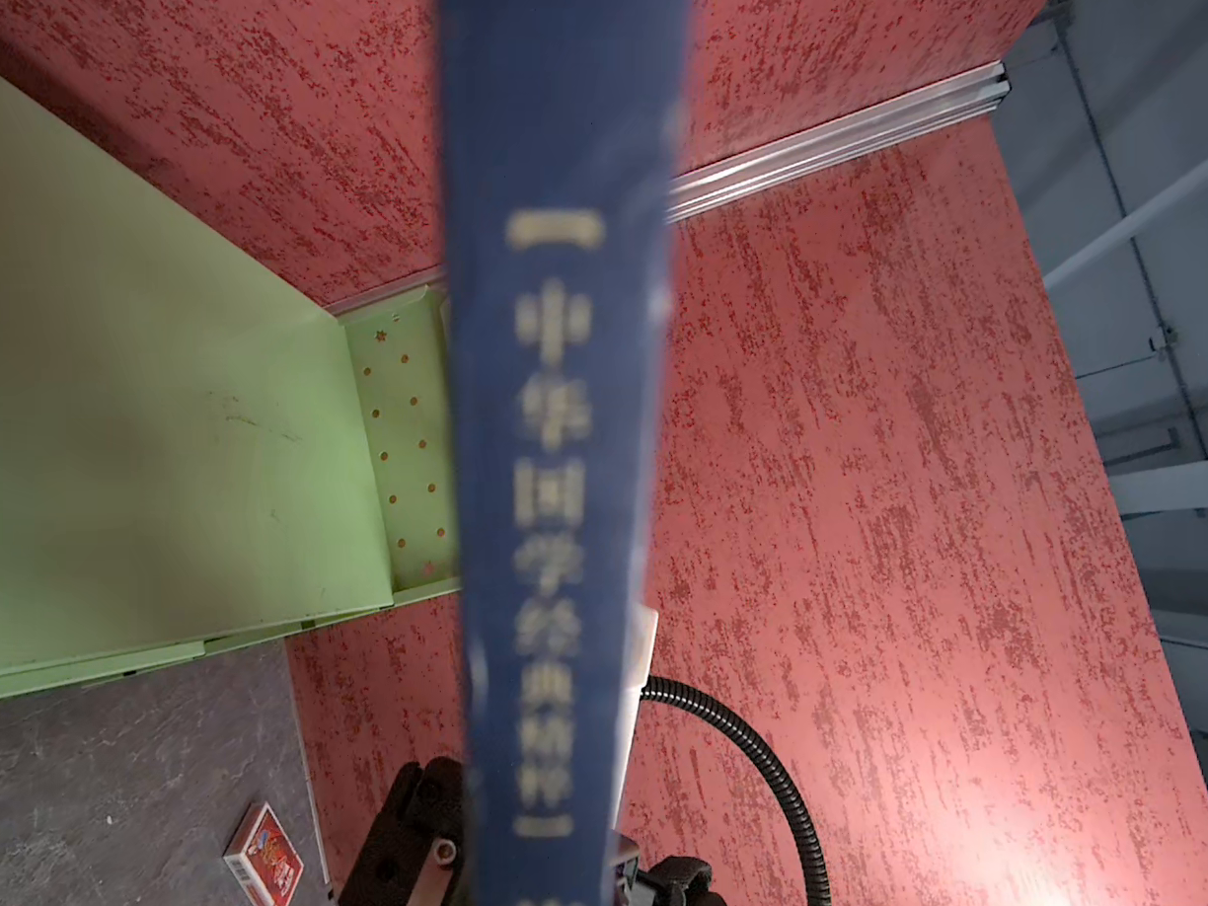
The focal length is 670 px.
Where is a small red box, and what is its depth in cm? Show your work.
Pixel: (266, 865)
Endpoints: (241, 823), (289, 903)
Size in the image = sqrt((289 - 241)^2 + (903 - 823)^2) = 93 px
True size ≈ 9.6 cm
Depth = focal length * true size / size in the image = 670 * 9.6 / 93 = 69.2 cm
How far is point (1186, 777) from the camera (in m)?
0.676
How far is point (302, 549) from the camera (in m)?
0.359
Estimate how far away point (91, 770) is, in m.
0.515
